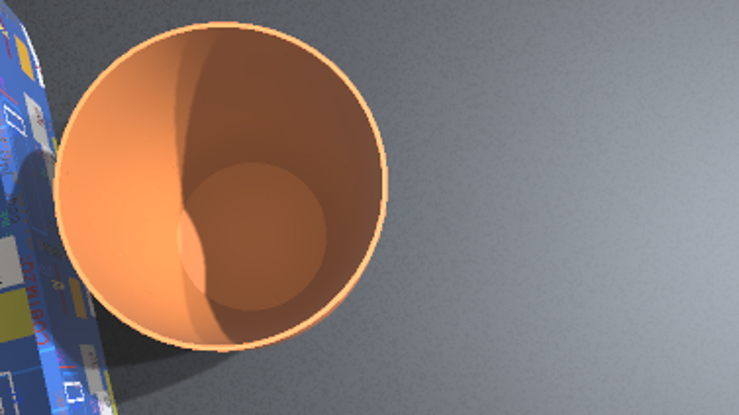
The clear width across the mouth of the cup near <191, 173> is 8.7 cm.
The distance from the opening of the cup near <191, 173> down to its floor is 11.4 cm.
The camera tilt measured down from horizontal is 81 deg.
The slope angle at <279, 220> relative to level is 0 deg.
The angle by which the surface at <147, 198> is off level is 76 deg.
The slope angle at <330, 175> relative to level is 75 deg.
